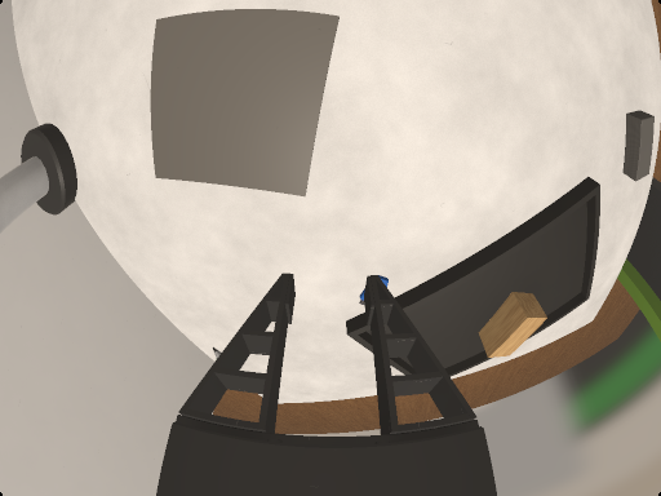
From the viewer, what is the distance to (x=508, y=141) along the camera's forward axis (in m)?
0.13

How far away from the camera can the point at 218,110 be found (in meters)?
0.12

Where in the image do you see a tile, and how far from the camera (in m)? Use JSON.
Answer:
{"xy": [239, 96], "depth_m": 0.118}

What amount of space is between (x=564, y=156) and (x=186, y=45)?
268mm

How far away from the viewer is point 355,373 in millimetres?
309

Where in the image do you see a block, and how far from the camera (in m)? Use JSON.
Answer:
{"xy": [511, 324], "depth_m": 0.201}

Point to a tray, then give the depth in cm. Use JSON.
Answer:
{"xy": [526, 271], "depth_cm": 19.4}

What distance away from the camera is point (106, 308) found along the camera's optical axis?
0.909 feet

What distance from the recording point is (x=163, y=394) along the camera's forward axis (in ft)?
1.07

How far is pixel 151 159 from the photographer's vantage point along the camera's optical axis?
14.1 cm

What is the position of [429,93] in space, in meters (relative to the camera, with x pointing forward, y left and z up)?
(0.119, -0.056, 0.087)

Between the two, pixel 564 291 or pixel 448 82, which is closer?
pixel 448 82

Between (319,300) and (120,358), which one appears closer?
(319,300)

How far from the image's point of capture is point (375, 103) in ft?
0.41

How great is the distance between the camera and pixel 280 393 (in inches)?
14.29

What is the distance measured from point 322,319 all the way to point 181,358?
352 millimetres

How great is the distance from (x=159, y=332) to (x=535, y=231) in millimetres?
539

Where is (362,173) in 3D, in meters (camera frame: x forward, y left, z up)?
(0.151, -0.019, 0.045)

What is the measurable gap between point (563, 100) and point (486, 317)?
0.22m

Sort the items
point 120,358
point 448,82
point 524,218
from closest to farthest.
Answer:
point 448,82 < point 524,218 < point 120,358
